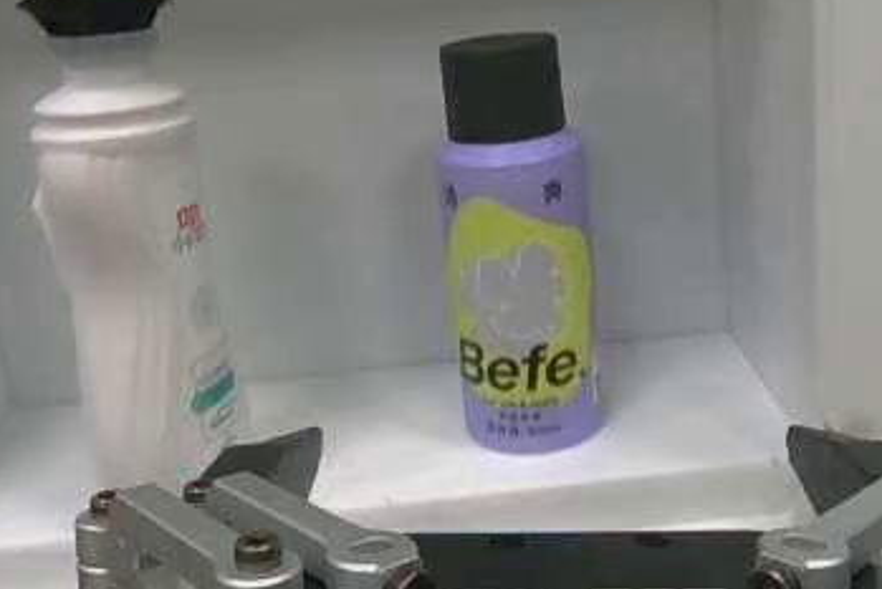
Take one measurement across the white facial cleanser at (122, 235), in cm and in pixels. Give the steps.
Real size ≈ 4.0 cm
Edge pixels: (48, 249), (207, 220)
Apparent size = √((207 - 48)² + (249 - 220)²) = 162 px
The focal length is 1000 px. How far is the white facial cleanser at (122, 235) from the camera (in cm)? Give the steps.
Distance from the camera = focal length × real size / apparent size = 1000 × 4.0 / 162 = 24.7 cm
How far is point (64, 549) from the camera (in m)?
0.281
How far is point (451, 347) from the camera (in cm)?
36.7
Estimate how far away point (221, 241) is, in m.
0.354
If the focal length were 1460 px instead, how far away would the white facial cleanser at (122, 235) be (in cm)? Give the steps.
Distance from the camera = focal length × real size / apparent size = 1460 × 4.0 / 162 = 36.0 cm
